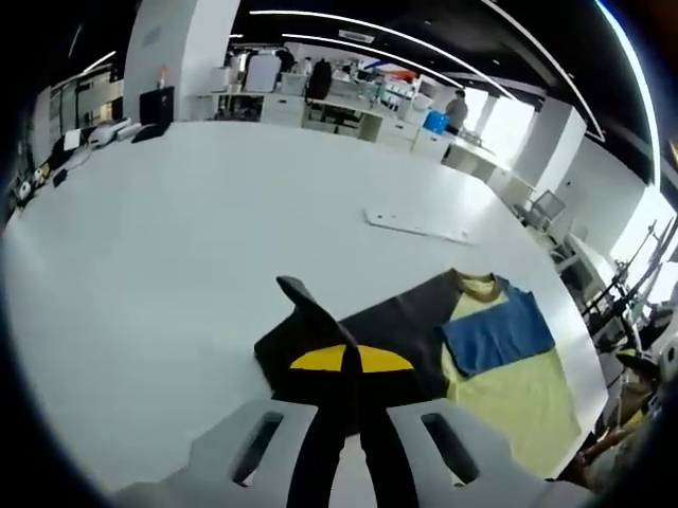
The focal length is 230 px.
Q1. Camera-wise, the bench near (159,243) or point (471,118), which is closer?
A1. The bench near (159,243)

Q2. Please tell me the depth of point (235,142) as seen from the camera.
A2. About 570mm

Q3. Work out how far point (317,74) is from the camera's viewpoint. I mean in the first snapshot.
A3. About 1591mm

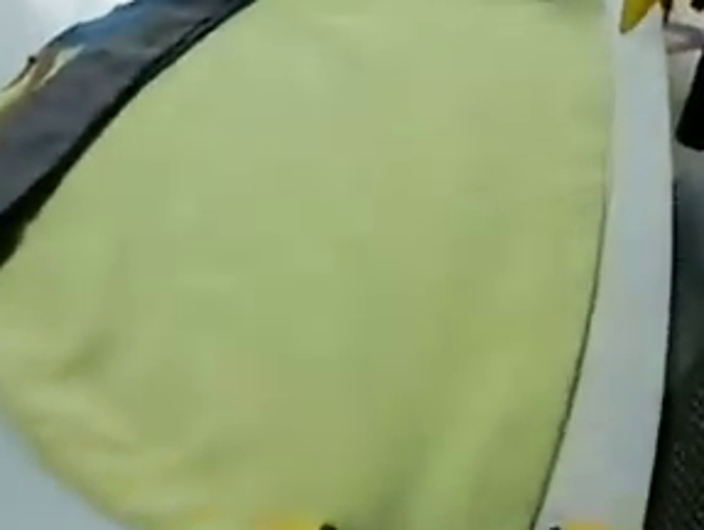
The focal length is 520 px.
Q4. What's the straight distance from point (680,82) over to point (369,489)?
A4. About 1699mm

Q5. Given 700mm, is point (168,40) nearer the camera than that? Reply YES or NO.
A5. YES

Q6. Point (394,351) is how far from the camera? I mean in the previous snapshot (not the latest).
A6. About 237mm

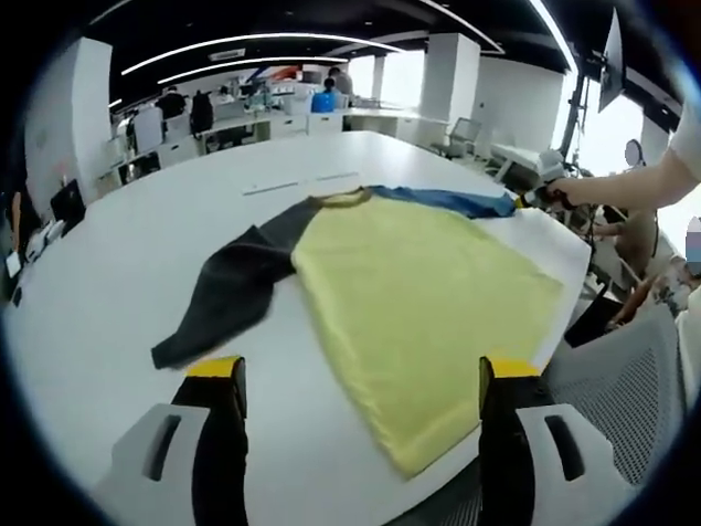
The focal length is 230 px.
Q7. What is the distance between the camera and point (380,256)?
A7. About 314mm

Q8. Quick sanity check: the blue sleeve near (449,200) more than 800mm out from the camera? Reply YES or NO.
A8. NO

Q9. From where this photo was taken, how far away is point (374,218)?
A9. About 391mm

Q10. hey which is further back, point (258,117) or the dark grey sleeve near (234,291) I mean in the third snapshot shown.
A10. Point (258,117)

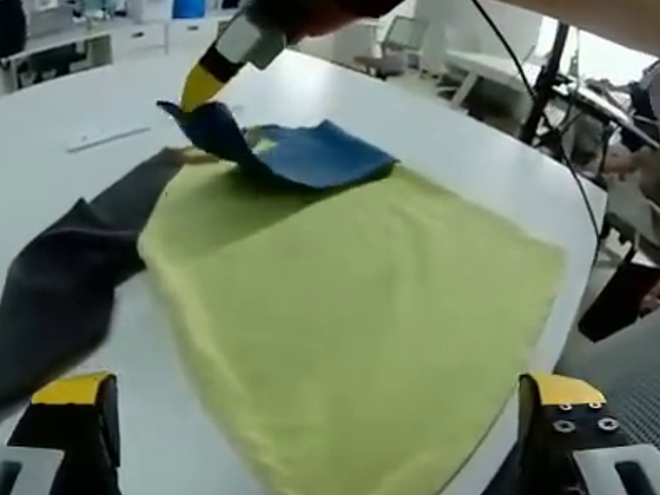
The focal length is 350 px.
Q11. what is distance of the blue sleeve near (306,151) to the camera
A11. About 444mm

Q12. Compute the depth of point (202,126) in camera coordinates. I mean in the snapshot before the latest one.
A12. About 1593mm

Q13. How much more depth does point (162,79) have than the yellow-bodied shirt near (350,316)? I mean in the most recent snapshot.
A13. About 419mm

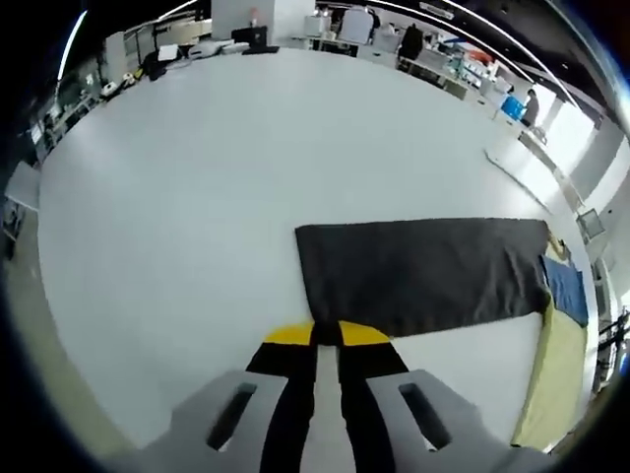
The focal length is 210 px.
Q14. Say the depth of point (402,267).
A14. About 151mm

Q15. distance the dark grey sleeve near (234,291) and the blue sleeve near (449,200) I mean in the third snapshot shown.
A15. About 446mm

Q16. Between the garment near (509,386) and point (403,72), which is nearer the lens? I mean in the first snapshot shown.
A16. The garment near (509,386)

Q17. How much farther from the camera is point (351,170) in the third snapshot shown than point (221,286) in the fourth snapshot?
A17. 339mm

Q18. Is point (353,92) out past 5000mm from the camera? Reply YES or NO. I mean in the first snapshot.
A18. NO

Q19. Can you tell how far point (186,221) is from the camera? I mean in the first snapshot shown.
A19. About 297mm

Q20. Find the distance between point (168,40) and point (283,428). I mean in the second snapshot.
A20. About 277mm

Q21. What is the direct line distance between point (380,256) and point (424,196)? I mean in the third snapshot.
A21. About 244mm

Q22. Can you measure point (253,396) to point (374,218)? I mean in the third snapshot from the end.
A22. About 321mm

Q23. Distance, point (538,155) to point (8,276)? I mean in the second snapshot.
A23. About 232mm

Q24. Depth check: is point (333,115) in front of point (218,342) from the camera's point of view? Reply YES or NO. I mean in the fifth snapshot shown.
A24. NO

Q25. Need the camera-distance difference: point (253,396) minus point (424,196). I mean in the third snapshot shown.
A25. About -308mm

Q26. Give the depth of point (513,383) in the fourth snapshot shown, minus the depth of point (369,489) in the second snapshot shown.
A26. 93mm

